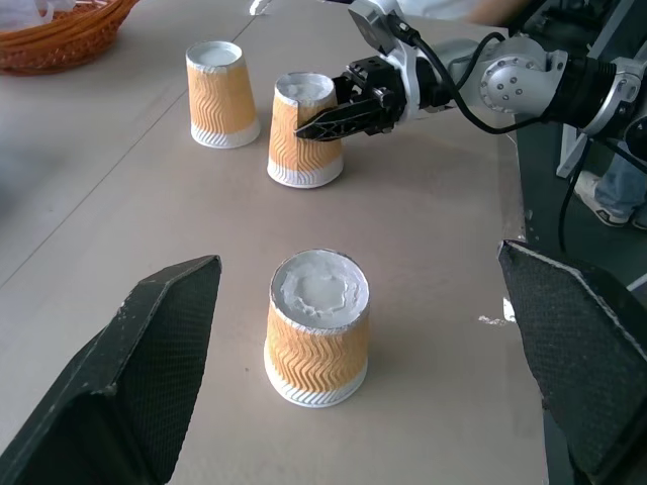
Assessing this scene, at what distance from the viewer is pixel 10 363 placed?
0.26 metres

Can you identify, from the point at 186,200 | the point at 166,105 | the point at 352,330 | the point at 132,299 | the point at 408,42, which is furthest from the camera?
the point at 166,105

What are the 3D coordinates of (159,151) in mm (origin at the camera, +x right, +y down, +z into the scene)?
(-167, -94, 400)

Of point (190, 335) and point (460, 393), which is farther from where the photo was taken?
point (460, 393)

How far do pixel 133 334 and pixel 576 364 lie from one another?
76mm

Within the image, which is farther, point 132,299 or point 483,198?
point 483,198

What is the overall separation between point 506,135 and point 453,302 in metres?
0.23

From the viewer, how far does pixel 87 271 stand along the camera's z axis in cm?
30.8

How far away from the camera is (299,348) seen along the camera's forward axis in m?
0.21

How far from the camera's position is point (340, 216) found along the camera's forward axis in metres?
0.36

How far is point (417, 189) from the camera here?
0.38m

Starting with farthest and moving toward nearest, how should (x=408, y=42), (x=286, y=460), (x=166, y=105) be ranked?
1. (x=166, y=105)
2. (x=408, y=42)
3. (x=286, y=460)

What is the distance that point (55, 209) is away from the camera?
0.35 meters

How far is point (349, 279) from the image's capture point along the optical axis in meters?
0.22

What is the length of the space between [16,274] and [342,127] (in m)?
0.28

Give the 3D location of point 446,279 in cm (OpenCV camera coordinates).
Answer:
(9.6, 2.8, 31.7)

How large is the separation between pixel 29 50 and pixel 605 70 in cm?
53.4

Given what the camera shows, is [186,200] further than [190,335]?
Yes

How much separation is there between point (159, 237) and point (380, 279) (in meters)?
0.18

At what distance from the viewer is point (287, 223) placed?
1.140 feet

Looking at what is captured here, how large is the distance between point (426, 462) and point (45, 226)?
1.131ft

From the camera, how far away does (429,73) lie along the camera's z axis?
1.047ft

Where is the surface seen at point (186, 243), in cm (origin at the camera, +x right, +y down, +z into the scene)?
(-11.4, -0.1, 32.9)
